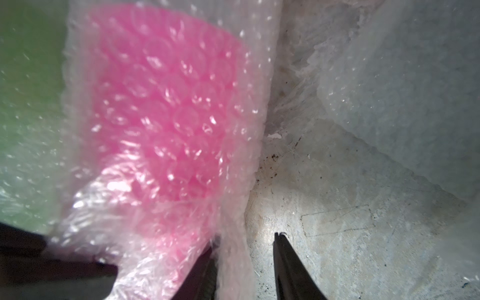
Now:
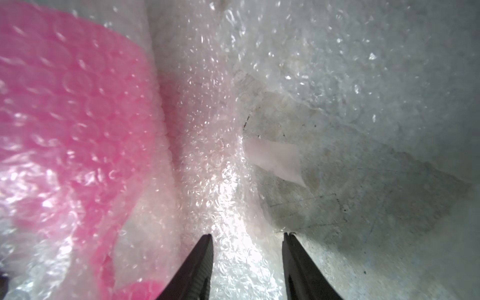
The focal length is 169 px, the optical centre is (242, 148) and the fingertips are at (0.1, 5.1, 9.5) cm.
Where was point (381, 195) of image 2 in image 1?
[402, 206]
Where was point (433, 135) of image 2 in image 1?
[443, 166]
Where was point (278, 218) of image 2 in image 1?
[319, 224]
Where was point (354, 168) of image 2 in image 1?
[384, 185]
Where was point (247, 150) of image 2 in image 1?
[297, 165]
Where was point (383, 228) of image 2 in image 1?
[402, 231]
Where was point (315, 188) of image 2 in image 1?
[352, 199]
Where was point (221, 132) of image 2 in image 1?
[274, 148]
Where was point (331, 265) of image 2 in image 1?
[359, 261]
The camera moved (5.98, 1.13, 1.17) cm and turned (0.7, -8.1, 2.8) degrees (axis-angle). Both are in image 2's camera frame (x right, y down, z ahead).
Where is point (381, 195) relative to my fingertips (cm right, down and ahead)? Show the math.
Match in image 1: (402, 206)
Lens distortion: small
With the camera's turn undone = (402, 206) rotated by (-0.7, 8.1, -2.8) degrees = (459, 208)
Disparity in x = 459 - 381 = 78 px
Pixels from centre = 459 - 242 = 217 px
Depth = (focal length · move right - pixels from centre · move ahead) / disparity = (169 · 5.98 - 217 · 1.17) / 78 = (1010.62 - 253.89) / 78 = 756.73 / 78 = 9.7 cm
Right of the camera ≈ 8.0 cm
Down from the camera ≈ 2.5 cm
From the fingertips = (right, down, depth) - fingertips = (8.0, 2.5, 9.7) - (0.1, 5.1, 9.5) = (7.9, -2.6, 0.2) cm
Between the fingers? no
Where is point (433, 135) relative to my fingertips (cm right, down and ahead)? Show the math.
Match in image 1: (443, 166)
Lens distortion: small
With the camera's turn undone = (443, 166) rotated by (-0.7, 8.1, -2.8) degrees = (514, 160)
Disparity in x = 514 - 433 = 81 px
Pixels from centre = 514 - 242 = 272 px
Depth = (focal length · move right - pixels from centre · move ahead) / disparity = (169 · 5.98 - 272 · 1.17) / 81 = (1010.62 - 318.24) / 81 = 692.38 / 81 = 8.5 cm
Right of the camera = (x - centre x) · depth / focal length = (433 - 242) · 8.5 / 169 = 9.6 cm
Down from the camera = (y - centre y) · depth / focal length = (135 - 148) · 8.5 / 169 = -0.7 cm
From the fingertips = (right, down, depth) - fingertips = (9.6, -0.7, 8.5) - (0.1, 5.1, 9.5) = (9.5, -5.8, -1.0) cm
Between the fingers? no
